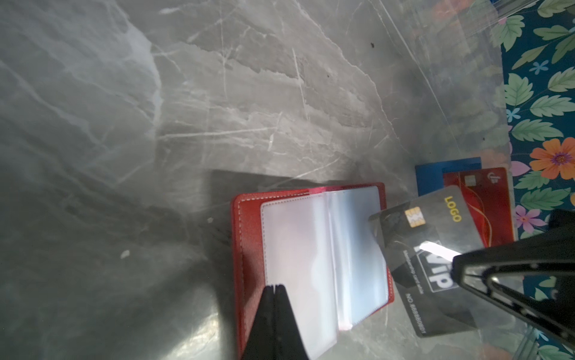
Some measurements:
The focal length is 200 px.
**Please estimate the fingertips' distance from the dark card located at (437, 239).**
~4.6 in

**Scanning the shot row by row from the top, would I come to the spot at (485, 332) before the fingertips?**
no

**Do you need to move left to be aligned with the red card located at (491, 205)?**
no

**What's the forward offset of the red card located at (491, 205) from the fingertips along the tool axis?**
~4.4 in

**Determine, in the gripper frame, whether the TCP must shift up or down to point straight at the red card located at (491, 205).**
down

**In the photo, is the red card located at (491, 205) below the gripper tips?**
no

